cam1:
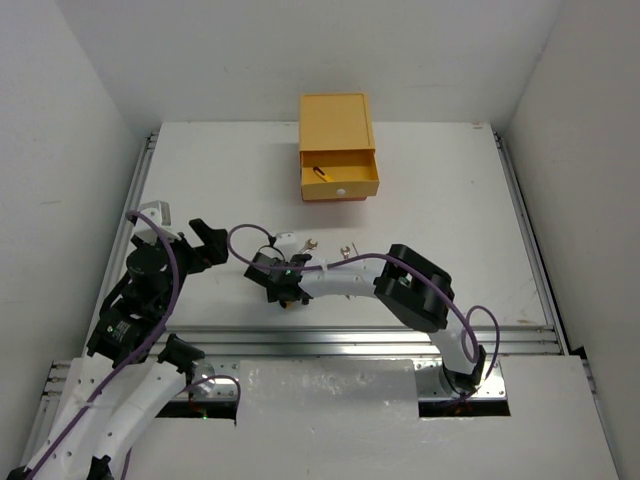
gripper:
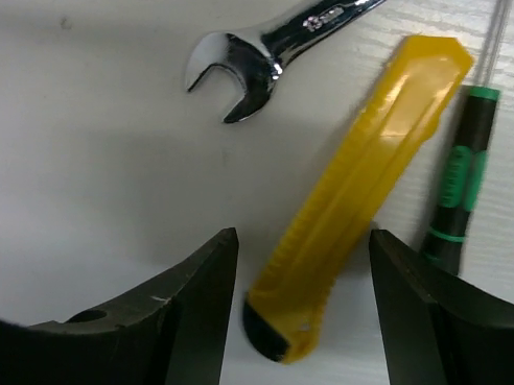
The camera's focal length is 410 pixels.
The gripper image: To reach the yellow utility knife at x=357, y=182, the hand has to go right.
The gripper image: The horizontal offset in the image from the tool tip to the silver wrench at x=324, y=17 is 7 millimetres right.
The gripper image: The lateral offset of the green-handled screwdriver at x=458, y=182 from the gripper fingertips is 51 millimetres right.
